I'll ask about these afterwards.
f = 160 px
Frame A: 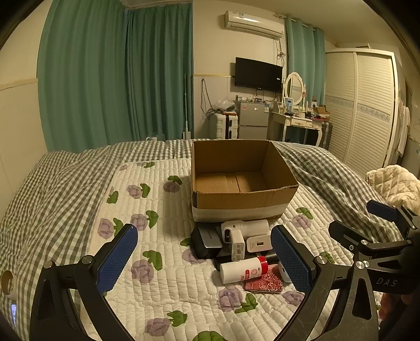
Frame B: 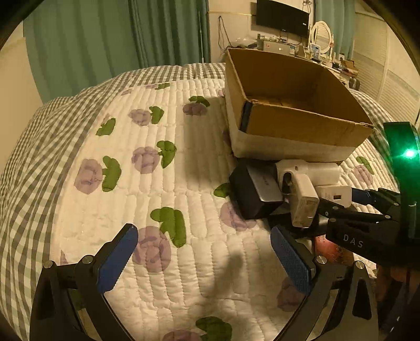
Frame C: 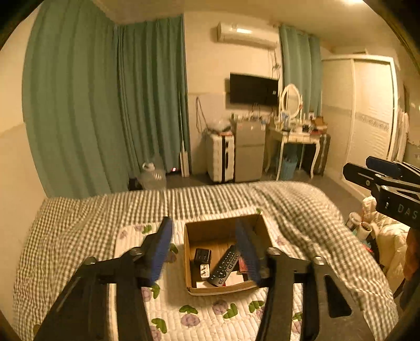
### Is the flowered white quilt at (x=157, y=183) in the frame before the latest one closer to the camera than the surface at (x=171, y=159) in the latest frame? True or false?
True.

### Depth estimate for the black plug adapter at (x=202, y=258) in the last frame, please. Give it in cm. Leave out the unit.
38.0

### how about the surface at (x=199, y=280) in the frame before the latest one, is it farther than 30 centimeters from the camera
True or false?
False.

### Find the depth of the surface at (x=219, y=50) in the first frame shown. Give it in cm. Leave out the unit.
167.1

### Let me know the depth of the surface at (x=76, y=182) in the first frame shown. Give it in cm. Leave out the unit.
36.2

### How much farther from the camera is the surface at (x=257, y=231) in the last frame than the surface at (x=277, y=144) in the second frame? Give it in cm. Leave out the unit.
27.8

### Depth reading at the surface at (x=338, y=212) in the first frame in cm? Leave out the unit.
31.0

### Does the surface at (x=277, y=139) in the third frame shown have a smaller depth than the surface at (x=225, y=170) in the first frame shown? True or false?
False.

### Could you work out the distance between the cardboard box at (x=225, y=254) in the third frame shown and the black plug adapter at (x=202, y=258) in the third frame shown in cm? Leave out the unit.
8.0

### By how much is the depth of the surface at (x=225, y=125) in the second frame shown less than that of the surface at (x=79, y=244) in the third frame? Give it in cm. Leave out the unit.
12.5

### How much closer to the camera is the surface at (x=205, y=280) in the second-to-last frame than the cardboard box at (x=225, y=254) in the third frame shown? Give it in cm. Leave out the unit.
30.2

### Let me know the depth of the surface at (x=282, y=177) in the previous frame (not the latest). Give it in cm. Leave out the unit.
17.8

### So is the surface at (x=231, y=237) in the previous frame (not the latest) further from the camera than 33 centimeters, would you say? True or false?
False.

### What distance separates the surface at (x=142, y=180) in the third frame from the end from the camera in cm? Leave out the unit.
43.1

